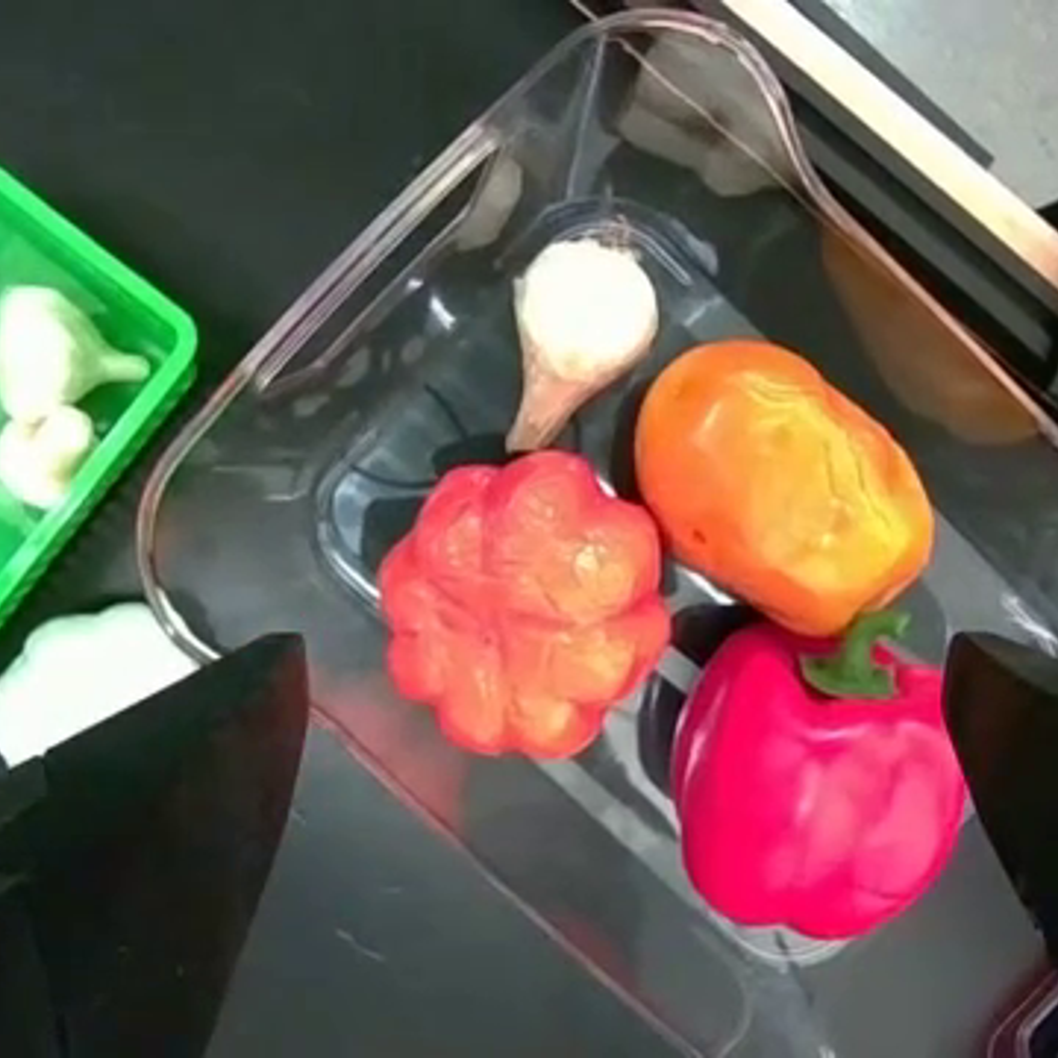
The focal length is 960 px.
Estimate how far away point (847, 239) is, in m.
0.25
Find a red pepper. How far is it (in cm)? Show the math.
Position in the image: (818, 780)
Endpoints: (804, 640), (834, 938)
Apparent span = sqrt((834 - 804)^2 + (938 - 640)^2) = 300 px
Actual span ≈ 7.8 cm
Depth = focal length * actual span / apparent span = 960 * 7.8 / 300 = 25.0 cm
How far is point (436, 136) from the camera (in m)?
0.29
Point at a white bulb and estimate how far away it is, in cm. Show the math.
Position in the image: (580, 318)
Endpoints: (518, 343), (647, 350)
Apparent span = sqrt((647 - 518)^2 + (350 - 343)^2) = 129 px
Actual span ≈ 3.6 cm
Depth = focal length * actual span / apparent span = 960 * 3.6 / 129 = 26.8 cm
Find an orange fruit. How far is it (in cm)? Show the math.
Position in the image: (780, 483)
Endpoints: (654, 383), (898, 596)
Apparent span = sqrt((898 - 654)^2 + (596 - 383)^2) = 324 px
Actual span ≈ 8.6 cm
Depth = focal length * actual span / apparent span = 960 * 8.6 / 324 = 25.5 cm
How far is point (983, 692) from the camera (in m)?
0.10
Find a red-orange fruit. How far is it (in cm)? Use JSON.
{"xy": [518, 601], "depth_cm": 24.0}
